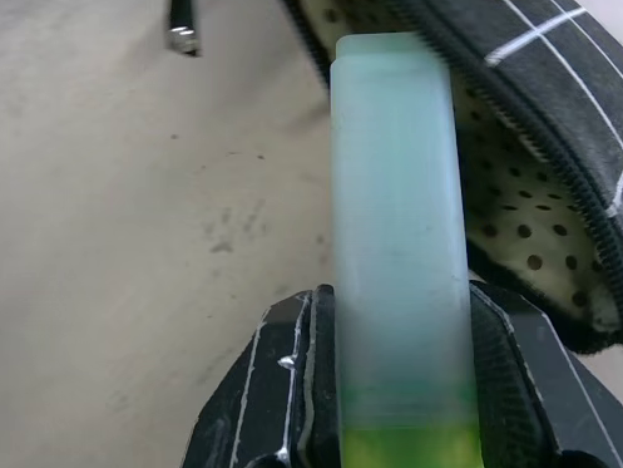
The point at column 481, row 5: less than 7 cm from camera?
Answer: no
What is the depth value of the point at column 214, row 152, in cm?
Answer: 19.1 cm
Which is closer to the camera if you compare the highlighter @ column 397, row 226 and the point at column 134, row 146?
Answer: the highlighter @ column 397, row 226
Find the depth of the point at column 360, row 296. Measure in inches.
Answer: 3.4 in
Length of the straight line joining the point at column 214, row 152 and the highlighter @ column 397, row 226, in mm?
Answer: 118 mm
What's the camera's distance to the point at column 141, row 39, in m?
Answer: 0.207 m
